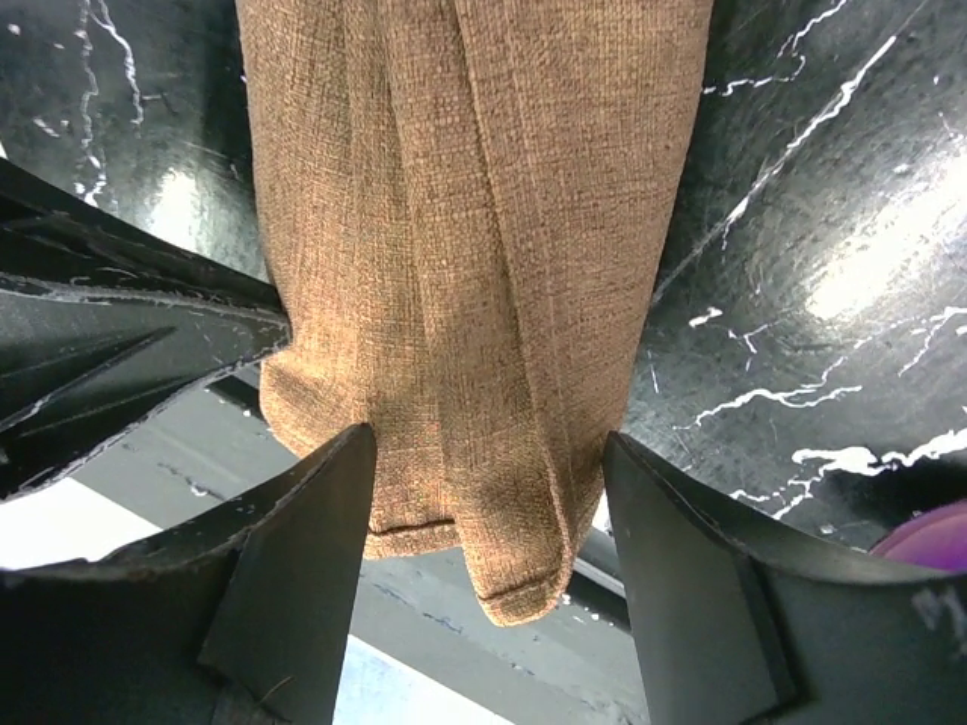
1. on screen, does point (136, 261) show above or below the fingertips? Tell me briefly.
In the picture, point (136, 261) is above the fingertips.
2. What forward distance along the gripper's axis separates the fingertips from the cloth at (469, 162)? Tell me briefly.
About 1.6 centimeters along the axis.
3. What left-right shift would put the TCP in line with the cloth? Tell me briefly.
0.2 centimeters to the left, approximately.
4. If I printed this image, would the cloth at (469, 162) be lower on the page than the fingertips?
No.
